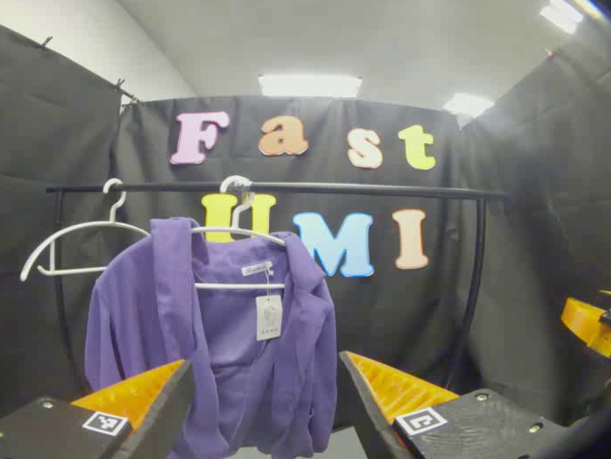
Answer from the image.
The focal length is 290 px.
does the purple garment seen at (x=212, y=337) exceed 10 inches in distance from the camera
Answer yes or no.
Yes
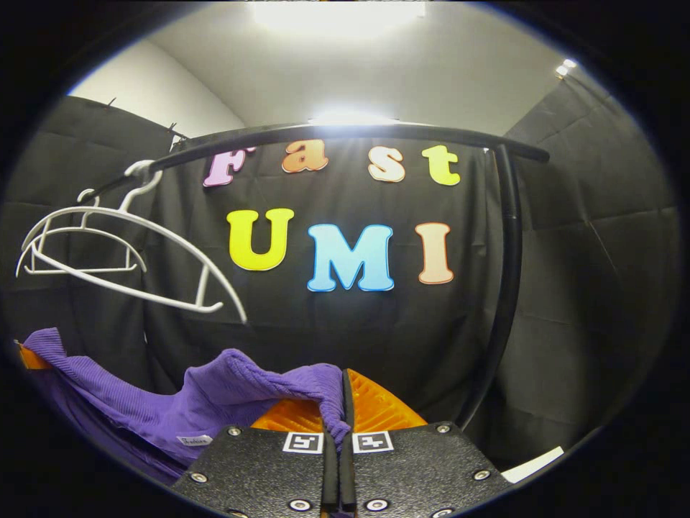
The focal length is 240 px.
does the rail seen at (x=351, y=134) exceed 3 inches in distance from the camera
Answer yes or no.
Yes
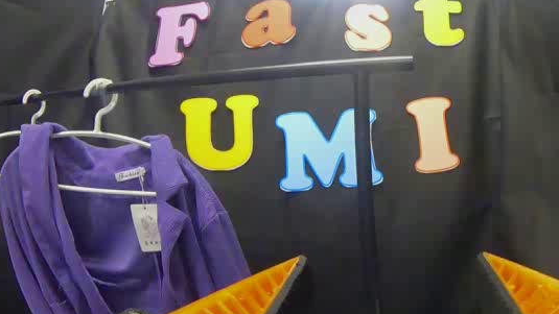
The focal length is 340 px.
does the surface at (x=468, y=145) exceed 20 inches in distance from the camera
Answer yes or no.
Yes
